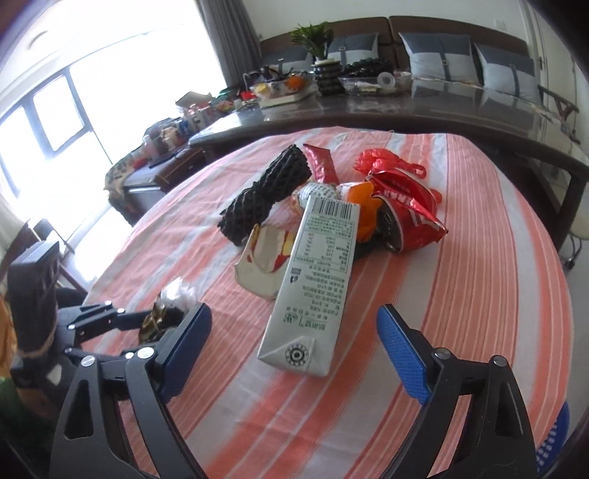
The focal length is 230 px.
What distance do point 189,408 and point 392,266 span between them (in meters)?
0.209

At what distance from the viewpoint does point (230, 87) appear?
62.10 inches

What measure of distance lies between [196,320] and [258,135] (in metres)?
0.586

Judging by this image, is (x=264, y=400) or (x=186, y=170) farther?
(x=186, y=170)

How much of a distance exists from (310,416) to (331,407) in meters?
0.015

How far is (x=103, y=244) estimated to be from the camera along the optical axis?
6.109 ft

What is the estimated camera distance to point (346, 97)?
0.579 meters

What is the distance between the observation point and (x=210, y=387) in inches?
5.71

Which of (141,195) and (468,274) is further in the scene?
(141,195)

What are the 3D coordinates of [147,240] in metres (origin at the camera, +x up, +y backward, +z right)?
(0.006, -0.327, -0.243)

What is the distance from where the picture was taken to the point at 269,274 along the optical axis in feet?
0.642

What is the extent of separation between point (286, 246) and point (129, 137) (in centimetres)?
316.3

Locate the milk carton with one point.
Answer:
(317,276)

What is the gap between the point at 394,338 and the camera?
3.38 inches

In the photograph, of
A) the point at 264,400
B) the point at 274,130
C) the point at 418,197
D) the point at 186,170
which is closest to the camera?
the point at 264,400

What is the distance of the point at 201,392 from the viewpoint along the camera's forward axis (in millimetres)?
142

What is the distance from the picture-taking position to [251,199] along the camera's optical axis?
23.0 cm

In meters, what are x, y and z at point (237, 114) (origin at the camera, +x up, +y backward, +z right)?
(0.521, -0.794, -0.218)
